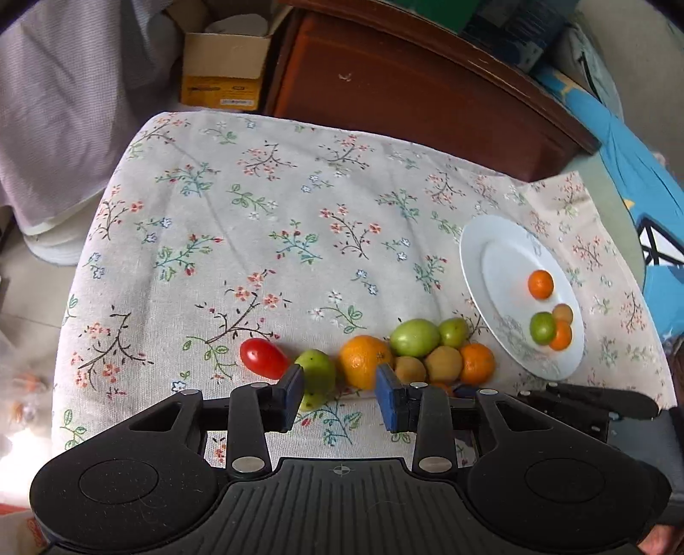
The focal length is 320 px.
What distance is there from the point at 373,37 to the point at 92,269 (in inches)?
12.86

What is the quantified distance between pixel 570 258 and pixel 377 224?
341mm

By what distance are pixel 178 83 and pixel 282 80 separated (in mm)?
226

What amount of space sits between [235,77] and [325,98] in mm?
176

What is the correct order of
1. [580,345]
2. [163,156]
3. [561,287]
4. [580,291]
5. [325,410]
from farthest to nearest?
1. [580,291]
2. [561,287]
3. [580,345]
4. [163,156]
5. [325,410]

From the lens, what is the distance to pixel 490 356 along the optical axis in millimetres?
221

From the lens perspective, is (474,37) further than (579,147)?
Yes

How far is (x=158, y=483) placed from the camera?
1.86 inches

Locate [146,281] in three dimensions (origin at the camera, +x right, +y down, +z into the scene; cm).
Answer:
(-13.0, -0.9, 18.3)

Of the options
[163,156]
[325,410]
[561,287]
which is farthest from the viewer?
[561,287]

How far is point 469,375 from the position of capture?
8.56 inches

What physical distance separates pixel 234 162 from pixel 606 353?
0.517 metres

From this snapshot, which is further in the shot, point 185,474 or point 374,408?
point 374,408

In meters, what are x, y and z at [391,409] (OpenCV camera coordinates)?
(0.017, 0.041, 0.109)

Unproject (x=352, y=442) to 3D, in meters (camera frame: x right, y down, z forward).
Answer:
(0.006, 0.091, 0.182)

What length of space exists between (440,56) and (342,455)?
0.379 m

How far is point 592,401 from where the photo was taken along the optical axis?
147mm

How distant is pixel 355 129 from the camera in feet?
1.156

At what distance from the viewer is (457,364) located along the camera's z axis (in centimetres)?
21.3

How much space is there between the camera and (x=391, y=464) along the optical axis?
59 millimetres

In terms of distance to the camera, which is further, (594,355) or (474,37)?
(474,37)

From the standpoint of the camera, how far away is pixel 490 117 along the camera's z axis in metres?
0.335

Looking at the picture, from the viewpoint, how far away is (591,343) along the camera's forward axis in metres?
0.328
